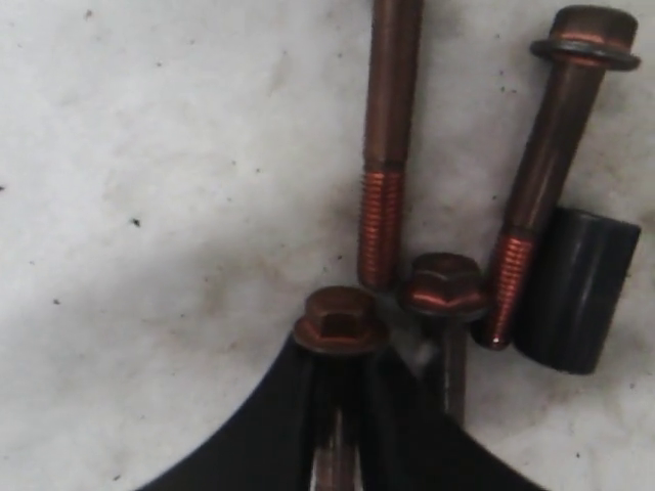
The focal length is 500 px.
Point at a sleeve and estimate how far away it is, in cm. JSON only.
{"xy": [579, 292], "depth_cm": 10.4}
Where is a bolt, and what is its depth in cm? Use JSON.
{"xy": [339, 319], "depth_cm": 10.3}
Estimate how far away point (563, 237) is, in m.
0.105
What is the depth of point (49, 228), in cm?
11.0
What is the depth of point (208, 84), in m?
0.105
